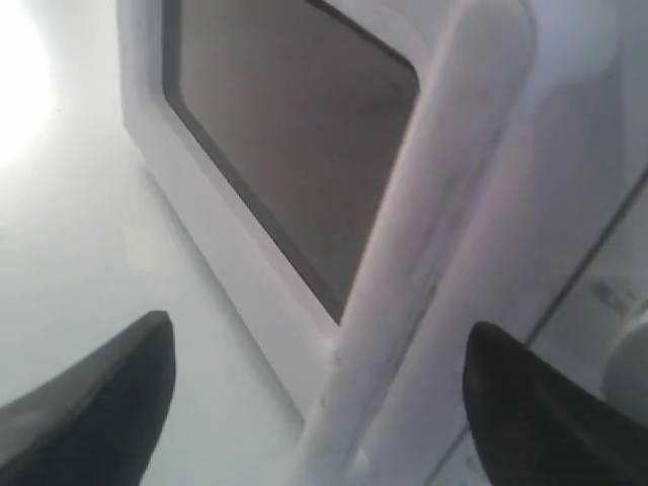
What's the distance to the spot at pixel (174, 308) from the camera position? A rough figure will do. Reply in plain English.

The spot at pixel (174, 308) sits 12 inches from the camera.

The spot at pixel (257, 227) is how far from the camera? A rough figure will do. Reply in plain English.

The z-distance from the camera to the spot at pixel (257, 227) is 11 inches.

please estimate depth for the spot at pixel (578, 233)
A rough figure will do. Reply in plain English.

The range from the camera to the spot at pixel (578, 233) is 5 inches.

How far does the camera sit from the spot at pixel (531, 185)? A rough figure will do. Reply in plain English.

The range from the camera to the spot at pixel (531, 185) is 5 inches.

